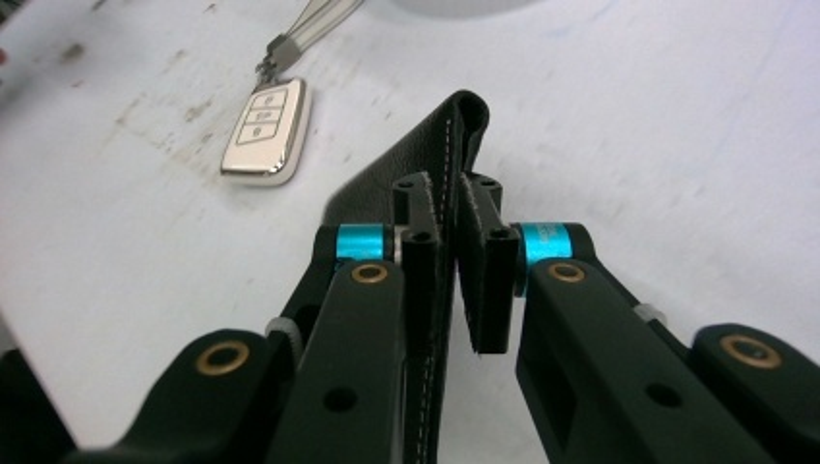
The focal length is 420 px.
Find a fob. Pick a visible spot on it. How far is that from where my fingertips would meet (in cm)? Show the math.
Where the fingertips would meet: pixel (442, 256), depth ≈ 11.2 cm
Fob: pixel (263, 149), depth ≈ 22.3 cm
Ahead = object depth − fingertip depth = 22.3 − 11.2 = 11.1 cm
Right of the fingertips ≈ -8.6 cm
Down from the fingertips ≈ -5.0 cm
Distance = √(ahead² + right² + down²) = √(11.1² + (-8.6)² + (-5.0)²) = 14.9 cm
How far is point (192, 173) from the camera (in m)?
0.261
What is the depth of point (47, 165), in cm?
32.2
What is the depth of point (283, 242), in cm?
21.5
